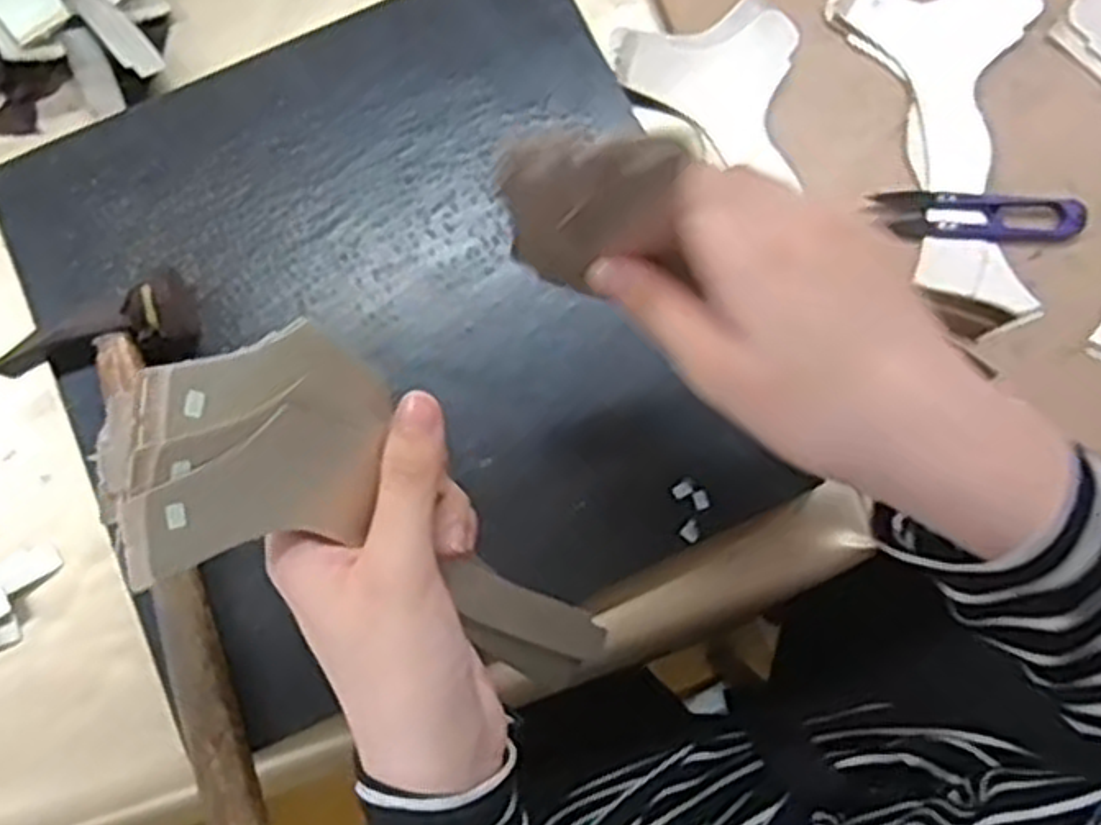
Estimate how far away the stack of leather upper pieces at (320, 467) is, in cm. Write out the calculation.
Edges: (105, 523), (603, 631)
Actual size: about 17.2 cm
Size in pixels = sqrt((603 - 105)^2 + (631 - 523)^2) = 510 px
Focal length: about 1050 px
Depth = focal length * actual size / size in pixels = 1050 * 17.2 / 510 = 35.4 cm
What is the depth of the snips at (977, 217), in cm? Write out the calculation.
Edges: (867, 210), (1087, 222)
Actual size: about 10.6 cm
Size in pixels = sqrt((1087 - 867)^2 + (222 - 210)^2) = 220 px
Depth = focal length * actual size / size in pixels = 1050 * 10.6 / 220 = 50.6 cm
